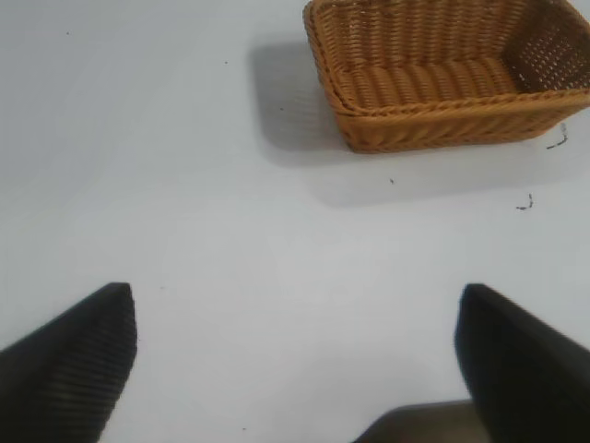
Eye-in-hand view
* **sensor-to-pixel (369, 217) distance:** 0.399 meters
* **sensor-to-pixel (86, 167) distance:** 0.426 meters
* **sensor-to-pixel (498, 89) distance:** 0.491 meters
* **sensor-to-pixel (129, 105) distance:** 0.470 meters
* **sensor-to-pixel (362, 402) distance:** 0.313 meters
